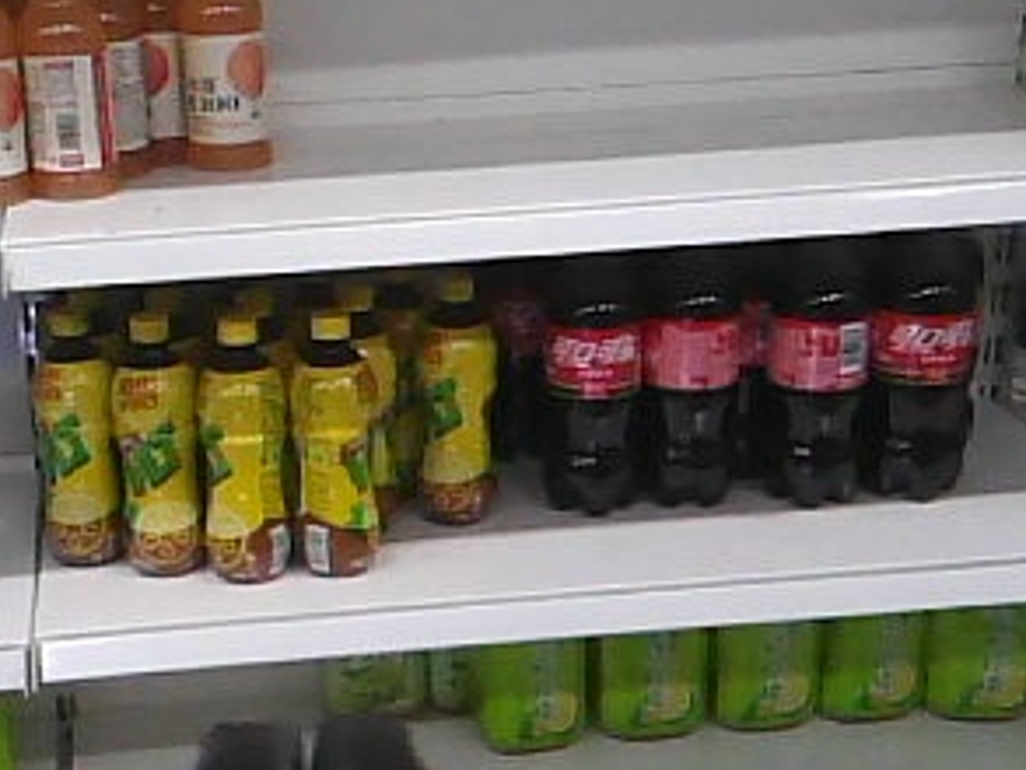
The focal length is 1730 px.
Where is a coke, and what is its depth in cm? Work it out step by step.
Location: (586, 302)
Opposite edges: (548, 385), (639, 385)
Span in pixels = 639 - 548 = 91 px
True span: about 7.3 cm
Distance from the camera = focal length * true span / span in pixels = 1730 * 7.3 / 91 = 138.8 cm
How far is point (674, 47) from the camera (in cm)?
151.0
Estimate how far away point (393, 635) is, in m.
1.279
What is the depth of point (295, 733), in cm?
11.4
